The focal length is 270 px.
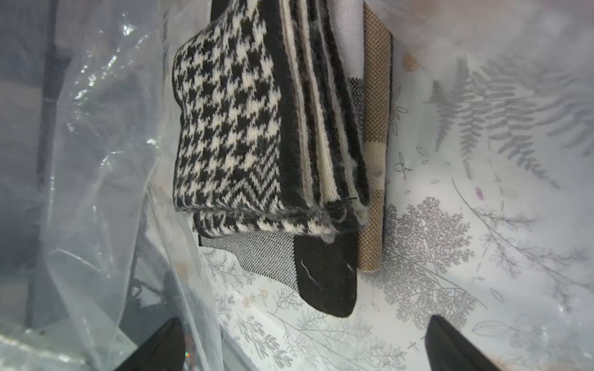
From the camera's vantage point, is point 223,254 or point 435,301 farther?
point 223,254

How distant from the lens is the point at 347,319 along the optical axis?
0.25 metres

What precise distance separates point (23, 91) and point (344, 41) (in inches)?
24.38

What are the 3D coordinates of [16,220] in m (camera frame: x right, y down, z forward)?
(-0.533, 0.061, 0.523)

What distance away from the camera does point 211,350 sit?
1.324 feet

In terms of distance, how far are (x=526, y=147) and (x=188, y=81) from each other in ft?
0.92

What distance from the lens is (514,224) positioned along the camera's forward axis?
16.4 cm

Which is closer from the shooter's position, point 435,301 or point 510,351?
point 510,351

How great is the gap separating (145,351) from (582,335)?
20.7 centimetres

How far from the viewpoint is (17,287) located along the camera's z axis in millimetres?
548

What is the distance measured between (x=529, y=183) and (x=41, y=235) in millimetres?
768

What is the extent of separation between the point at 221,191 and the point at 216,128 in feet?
0.18

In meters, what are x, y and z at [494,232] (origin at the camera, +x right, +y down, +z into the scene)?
(0.126, 0.028, 0.171)

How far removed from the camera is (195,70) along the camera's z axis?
258mm

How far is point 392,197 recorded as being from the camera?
0.22 m

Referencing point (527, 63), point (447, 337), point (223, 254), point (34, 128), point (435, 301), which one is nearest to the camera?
point (447, 337)

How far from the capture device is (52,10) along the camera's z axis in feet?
1.62

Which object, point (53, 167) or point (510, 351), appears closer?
point (510, 351)

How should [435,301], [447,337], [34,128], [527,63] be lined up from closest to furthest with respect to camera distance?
1. [447,337]
2. [527,63]
3. [435,301]
4. [34,128]

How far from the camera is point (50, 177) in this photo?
545mm

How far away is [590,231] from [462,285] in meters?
0.07

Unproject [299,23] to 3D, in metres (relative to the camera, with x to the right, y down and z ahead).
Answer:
(0.001, -0.089, 0.157)

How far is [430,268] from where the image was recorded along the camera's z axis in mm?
197
